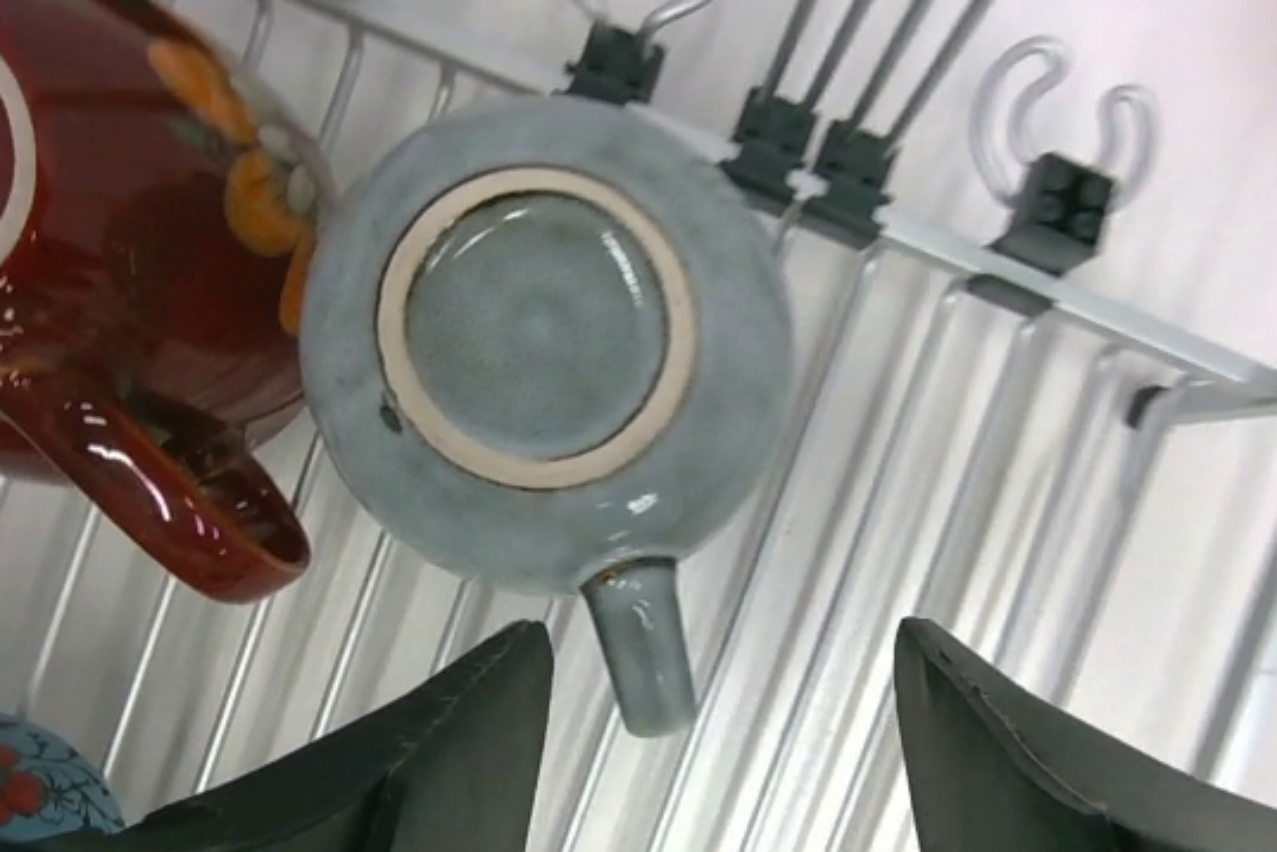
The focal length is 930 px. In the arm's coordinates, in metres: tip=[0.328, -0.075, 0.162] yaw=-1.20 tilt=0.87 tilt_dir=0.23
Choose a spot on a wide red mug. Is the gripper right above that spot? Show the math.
Wide red mug: pixel (84, 262)
Where the gripper would land: (695, 620)
Gap right in the picture ≈ -0.107 m
Gap up in the picture ≈ 0.065 m
Picture right, in the arm's axes = (cos(yaw), sin(yaw)) = (cos(-1.20), sin(-1.20)) = (0.362, -0.932)
Picture up, in the arm's axes = (-sin(yaw), cos(yaw)) = (0.932, 0.362)
Move = gap right * picture right + gap up * picture up = -0.107 * (0.362, -0.932) + 0.065 * (0.932, 0.362) = (0.022, 0.123) m
New position = tip + move = (0.328, -0.075) + (0.022, 0.123) = (0.350, 0.048) m
Distance to move = sqrt(0.022^2 + 0.123^2) = 0.125 m
Lined up (within 0.02 m)? 0.125 >= 0.02, so no
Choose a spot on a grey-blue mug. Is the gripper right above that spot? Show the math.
Grey-blue mug: pixel (548, 346)
Where the gripper would land: (695, 620)
Gap right in the picture ≈ -0.027 m
Gap up in the picture ≈ 0.049 m
Picture right, in the arm's axes = (cos(yaw), sin(yaw)) = (cos(-1.20), sin(-1.20)) = (0.362, -0.932)
Picture up, in the arm's axes = (-sin(yaw), cos(yaw)) = (0.932, 0.362)
Move = gap right * picture right + gap up * picture up = -0.027 * (0.362, -0.932) + 0.049 * (0.932, 0.362) = (0.036, 0.043) m
New position = tip + move = (0.328, -0.075) + (0.036, 0.043) = (0.364, -0.032) m
Distance to move = sqrt(0.036^2 + 0.043^2) = 0.056 m
Lined up (within 0.02 m)? 0.056 >= 0.02, so no
